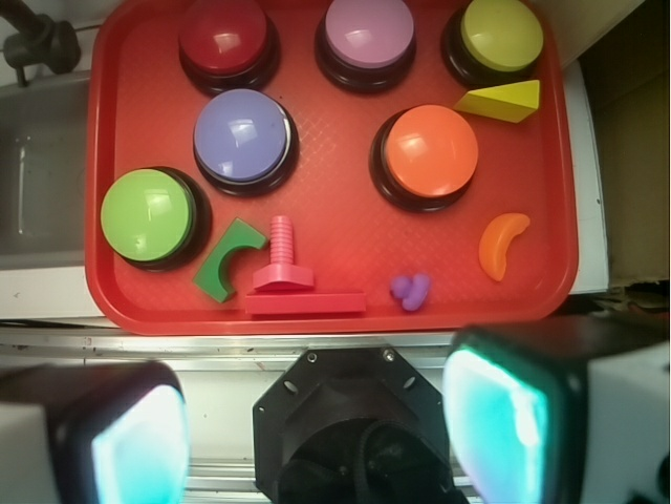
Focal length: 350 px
- How far is the surface at x=308, y=318 from the surface at x=328, y=125? (Unit: mm)
- Roughly 165 millimeters
- Tell me the distance from the camera to the surface at x=382, y=268. (Unit: mm)
- Roughly 293 millimeters
- Camera distance of the surface at x=194, y=57? (Unit: mm)
- Roughly 269 millimeters
- Work out how far the surface at x=382, y=268 is from the surface at x=220, y=272. (Unit: mm)
- Roughly 133 millimeters
- Give the depth of the surface at x=308, y=318 relative to the camera. (Unit: mm)
- Roughly 282 millimeters
- How far does the surface at x=146, y=41 lie from the point of view of this shot? (Unit: mm)
- Roughly 301 millimeters
